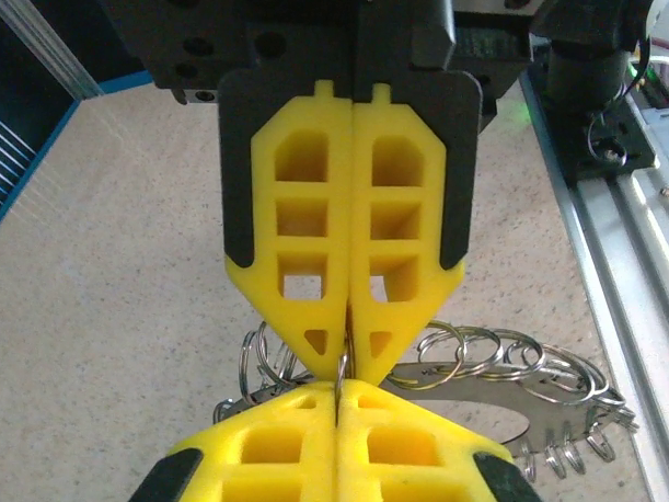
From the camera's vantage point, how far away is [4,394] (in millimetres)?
413

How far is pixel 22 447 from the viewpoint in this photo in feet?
1.218

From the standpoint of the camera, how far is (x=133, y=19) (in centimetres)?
8.7

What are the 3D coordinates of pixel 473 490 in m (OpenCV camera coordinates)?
(0.018, 0.030, 0.054)

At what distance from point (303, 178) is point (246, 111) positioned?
0.022m

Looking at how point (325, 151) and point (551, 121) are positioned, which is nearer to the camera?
point (325, 151)

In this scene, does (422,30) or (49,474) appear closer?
(422,30)

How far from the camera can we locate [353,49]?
0.084 m

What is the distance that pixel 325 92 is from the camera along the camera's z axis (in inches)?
3.31

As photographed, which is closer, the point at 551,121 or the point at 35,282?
the point at 551,121

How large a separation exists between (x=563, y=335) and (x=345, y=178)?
0.275 meters

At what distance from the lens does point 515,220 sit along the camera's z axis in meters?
0.363

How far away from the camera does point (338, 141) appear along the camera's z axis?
85 mm

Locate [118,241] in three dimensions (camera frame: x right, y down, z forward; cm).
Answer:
(-25.4, -1.1, 49.8)

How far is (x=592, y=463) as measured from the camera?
0.828 feet

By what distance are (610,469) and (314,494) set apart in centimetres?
27.3

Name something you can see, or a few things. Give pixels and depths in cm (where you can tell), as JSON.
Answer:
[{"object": "keys", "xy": [518, 406]}, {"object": "thin wire ring", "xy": [342, 361]}, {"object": "counter", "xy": [114, 260], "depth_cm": 48.1}]

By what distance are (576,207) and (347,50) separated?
13.16 inches
